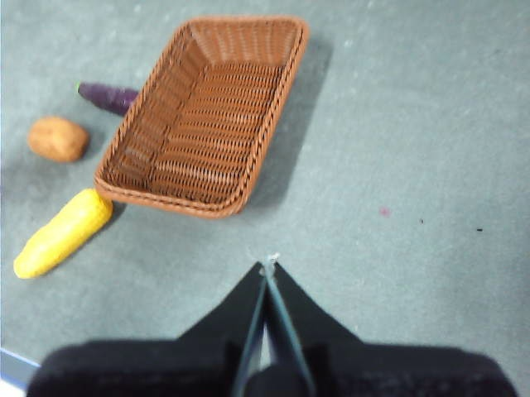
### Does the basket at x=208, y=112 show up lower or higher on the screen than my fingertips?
higher

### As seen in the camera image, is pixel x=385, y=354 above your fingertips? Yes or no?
no

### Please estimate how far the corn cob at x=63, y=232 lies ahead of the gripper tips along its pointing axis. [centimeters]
27.4

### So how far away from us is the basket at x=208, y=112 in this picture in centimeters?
51.3

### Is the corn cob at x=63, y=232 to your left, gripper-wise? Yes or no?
yes

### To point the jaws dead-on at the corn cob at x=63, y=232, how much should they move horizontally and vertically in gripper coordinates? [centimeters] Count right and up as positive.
-24.0, -12.3

